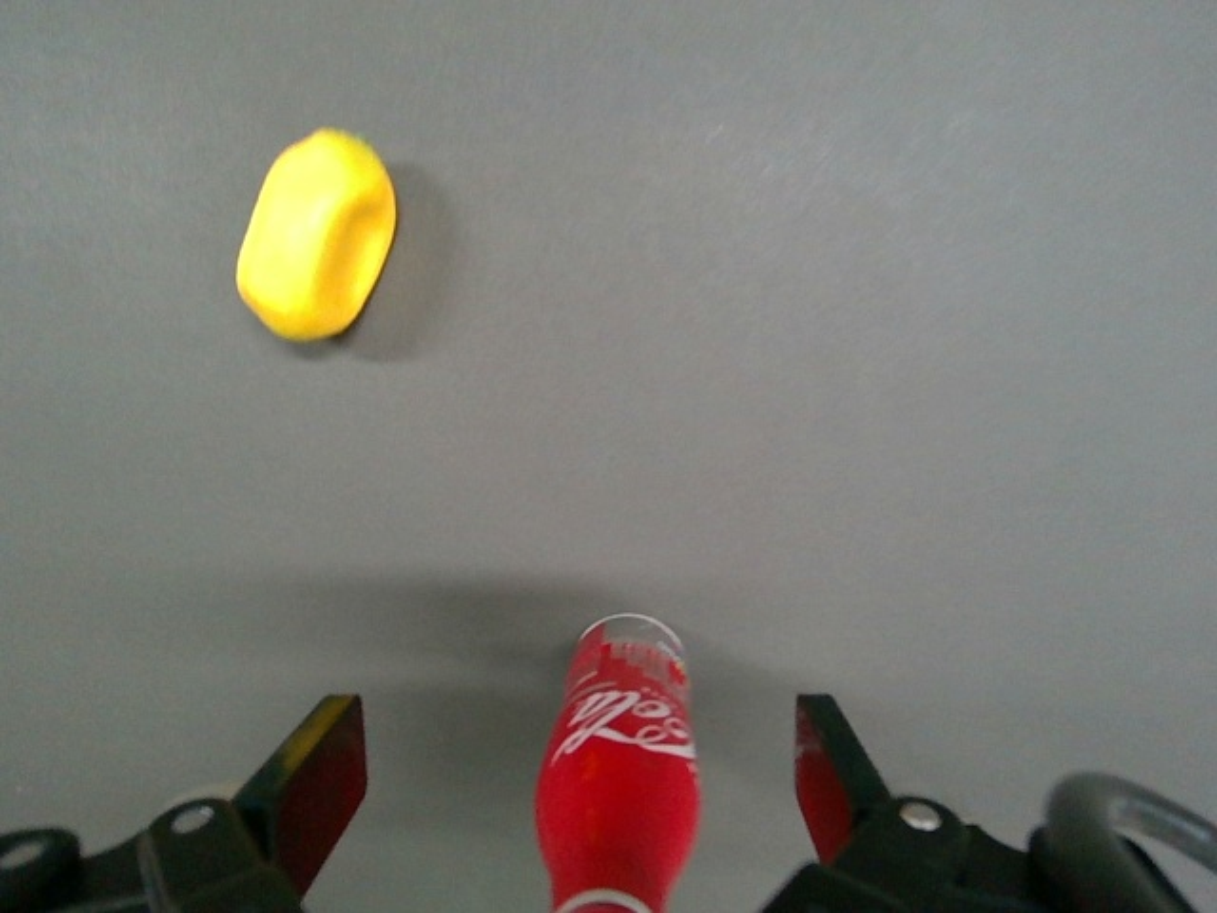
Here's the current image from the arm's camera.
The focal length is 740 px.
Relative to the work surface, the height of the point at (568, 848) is 0.146m.
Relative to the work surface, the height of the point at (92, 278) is 0.000m.
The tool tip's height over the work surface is 0.170m.
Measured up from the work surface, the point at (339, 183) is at 0.043m.
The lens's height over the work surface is 0.318m.
